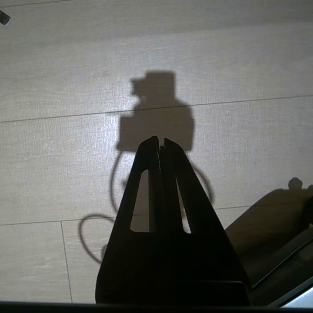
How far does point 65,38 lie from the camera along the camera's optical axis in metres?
0.492

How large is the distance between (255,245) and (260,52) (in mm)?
364

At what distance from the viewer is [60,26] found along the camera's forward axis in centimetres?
48.8

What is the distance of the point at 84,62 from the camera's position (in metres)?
0.500

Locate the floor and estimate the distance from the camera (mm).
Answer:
(7, 130), 510 mm

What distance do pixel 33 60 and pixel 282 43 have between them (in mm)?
445

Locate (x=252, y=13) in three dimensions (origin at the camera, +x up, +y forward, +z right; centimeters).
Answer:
(24.8, 50.7, 16.6)

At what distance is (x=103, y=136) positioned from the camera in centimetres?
52.2

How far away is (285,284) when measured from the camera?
0.351 metres

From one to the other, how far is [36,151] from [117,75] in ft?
0.678

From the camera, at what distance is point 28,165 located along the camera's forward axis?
1.712ft

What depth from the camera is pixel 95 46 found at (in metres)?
0.498

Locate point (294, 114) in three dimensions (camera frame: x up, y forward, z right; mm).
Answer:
(77, 539, 252)

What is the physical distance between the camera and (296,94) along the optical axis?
0.533 m

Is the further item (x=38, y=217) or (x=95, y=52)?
(x=38, y=217)

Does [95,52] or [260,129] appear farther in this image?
[260,129]

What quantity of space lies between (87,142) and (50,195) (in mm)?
128

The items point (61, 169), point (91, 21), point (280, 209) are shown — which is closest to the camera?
point (91, 21)
